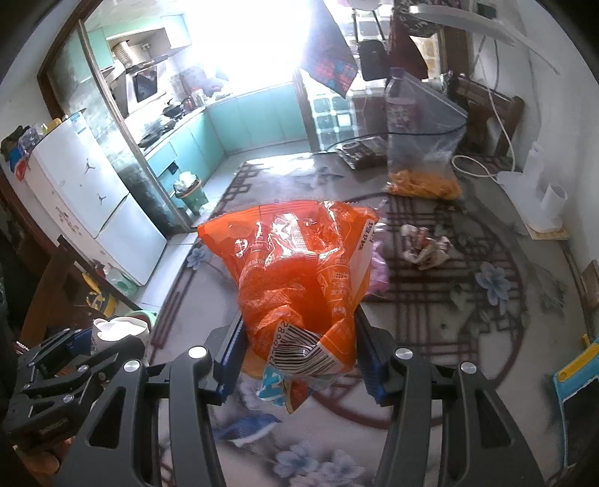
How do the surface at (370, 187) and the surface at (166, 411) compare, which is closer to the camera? surface at (166, 411)
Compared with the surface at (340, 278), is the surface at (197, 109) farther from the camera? Yes.
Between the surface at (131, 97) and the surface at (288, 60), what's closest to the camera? surface at (288, 60)
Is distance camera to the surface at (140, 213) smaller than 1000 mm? No.
